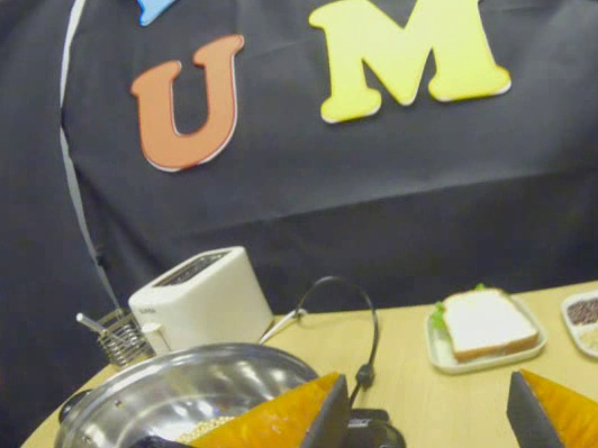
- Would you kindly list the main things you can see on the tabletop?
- There is a white toaster, a wire basket, a metal pan, a black cable, a sandwich on a white plate, and another small white dish.
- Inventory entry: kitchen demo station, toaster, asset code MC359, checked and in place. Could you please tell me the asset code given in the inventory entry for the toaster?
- The asset code is MC359.
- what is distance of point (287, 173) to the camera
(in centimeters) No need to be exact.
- Estimated at 71cm.
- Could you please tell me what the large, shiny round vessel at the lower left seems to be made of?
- It seems to be made of metal.
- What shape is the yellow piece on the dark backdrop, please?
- The letter M
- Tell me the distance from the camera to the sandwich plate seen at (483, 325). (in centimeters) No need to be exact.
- The depth is 39cm.
